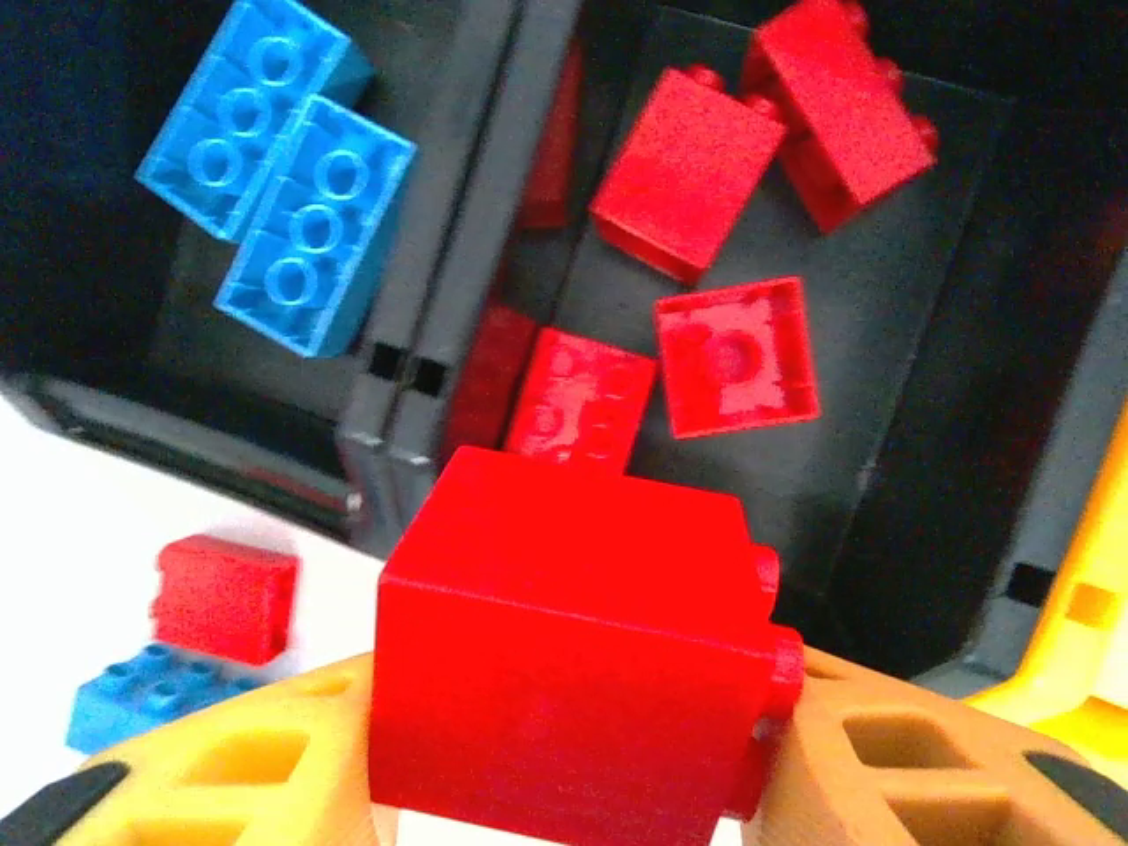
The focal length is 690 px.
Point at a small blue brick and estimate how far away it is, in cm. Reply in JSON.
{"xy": [304, 277], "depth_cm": 19.8}
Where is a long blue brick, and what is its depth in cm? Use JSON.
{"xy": [147, 691], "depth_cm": 20.4}
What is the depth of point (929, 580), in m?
0.141
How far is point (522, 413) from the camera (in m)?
0.185
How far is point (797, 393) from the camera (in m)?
0.158
